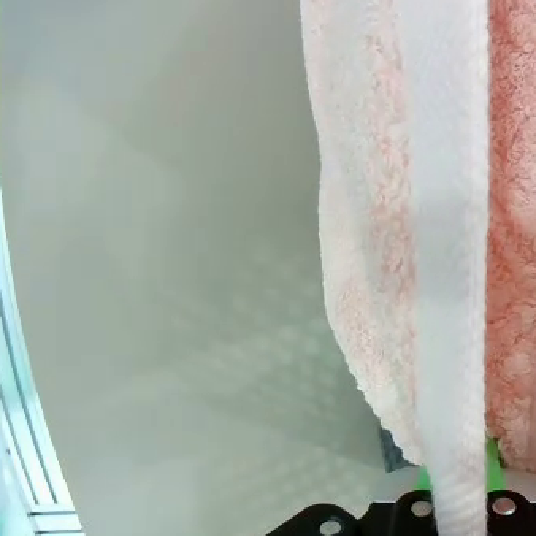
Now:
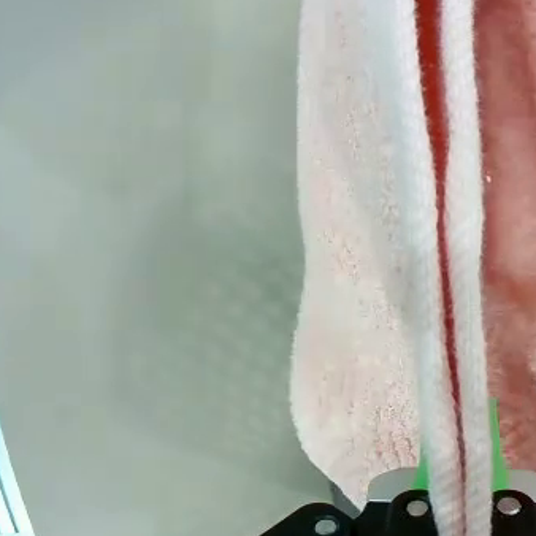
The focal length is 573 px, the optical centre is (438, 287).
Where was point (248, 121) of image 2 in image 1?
[294, 77]
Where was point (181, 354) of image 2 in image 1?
[226, 318]
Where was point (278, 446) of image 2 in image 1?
[326, 411]
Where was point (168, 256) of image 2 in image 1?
[213, 216]
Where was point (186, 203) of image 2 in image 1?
[231, 162]
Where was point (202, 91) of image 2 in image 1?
[245, 47]
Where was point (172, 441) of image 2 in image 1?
[216, 408]
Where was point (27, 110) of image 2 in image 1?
[62, 71]
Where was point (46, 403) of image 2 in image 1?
[86, 371]
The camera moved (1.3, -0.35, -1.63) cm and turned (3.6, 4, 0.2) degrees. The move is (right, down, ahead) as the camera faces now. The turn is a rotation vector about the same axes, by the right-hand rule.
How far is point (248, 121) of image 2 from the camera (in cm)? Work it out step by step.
Same point in image 1: (294, 77)
Lens distortion: too large to triangulate
Depth by eye ≈ 46.1 cm
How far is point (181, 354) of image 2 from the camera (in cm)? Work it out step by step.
Same point in image 1: (226, 318)
Lens distortion: too large to triangulate
Depth by eye ≈ 47.0 cm
